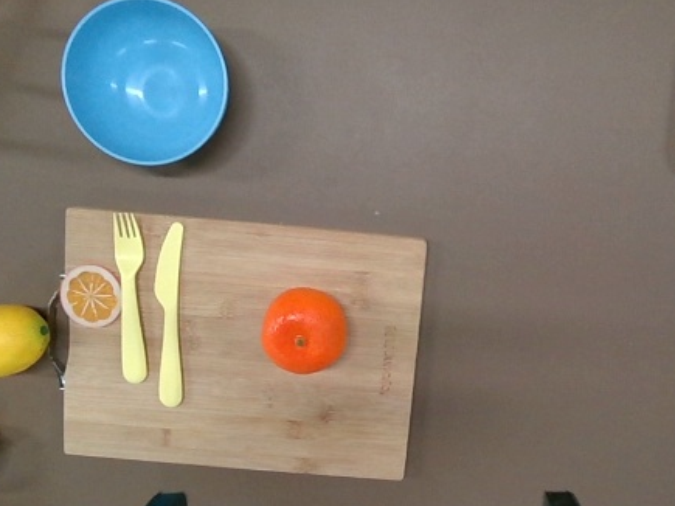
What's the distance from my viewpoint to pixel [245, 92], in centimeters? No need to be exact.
56
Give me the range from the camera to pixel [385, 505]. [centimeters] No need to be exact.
59
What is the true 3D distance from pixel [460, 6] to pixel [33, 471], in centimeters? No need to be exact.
60
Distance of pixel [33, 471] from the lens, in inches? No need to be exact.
24
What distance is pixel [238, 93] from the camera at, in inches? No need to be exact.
22
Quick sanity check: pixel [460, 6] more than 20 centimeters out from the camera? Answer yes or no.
Yes
